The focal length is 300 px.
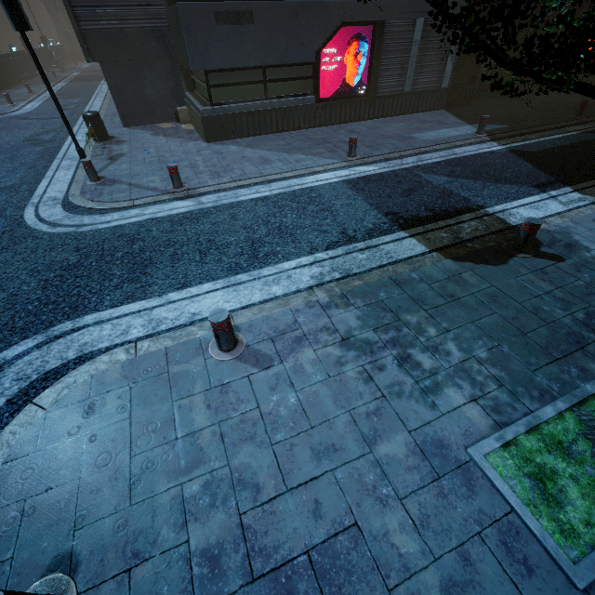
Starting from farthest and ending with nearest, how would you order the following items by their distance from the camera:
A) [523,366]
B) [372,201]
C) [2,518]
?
[372,201] > [523,366] > [2,518]

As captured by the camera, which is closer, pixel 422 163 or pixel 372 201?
pixel 372 201

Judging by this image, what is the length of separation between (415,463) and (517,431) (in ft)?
3.42

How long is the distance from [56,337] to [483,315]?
570cm

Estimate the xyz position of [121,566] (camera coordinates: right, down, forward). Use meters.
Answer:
(-1.31, 1.99, 2.21)

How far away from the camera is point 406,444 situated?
2.78 meters

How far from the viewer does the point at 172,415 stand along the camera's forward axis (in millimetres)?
3064

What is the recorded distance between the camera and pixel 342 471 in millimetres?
2629

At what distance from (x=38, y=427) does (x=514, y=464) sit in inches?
179

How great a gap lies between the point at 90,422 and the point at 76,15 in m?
14.0

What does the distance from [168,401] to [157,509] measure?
0.99 m

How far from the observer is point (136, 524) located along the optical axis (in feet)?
7.84

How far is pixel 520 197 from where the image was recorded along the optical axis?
6629 millimetres

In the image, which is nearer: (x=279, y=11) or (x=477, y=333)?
(x=477, y=333)

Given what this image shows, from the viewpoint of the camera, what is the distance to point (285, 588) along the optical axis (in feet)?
6.86

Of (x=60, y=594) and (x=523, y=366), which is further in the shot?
(x=523, y=366)

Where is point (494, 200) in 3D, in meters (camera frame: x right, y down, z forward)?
(4.34, -2.14, 6.57)

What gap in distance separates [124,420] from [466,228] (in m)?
6.26

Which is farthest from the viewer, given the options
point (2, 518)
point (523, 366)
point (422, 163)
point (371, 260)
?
point (422, 163)

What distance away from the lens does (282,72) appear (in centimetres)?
1032

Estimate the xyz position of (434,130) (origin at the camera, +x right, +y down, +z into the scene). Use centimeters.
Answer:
(493, -600, 1070)

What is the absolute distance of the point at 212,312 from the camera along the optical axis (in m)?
3.37

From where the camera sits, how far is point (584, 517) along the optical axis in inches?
91.6
